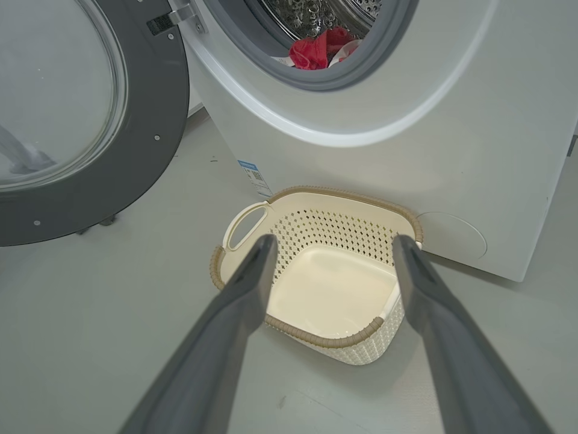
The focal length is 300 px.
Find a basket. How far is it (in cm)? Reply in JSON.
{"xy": [336, 308], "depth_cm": 50.0}
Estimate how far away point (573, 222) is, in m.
0.489
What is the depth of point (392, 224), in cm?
45.3
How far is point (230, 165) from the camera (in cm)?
95.8
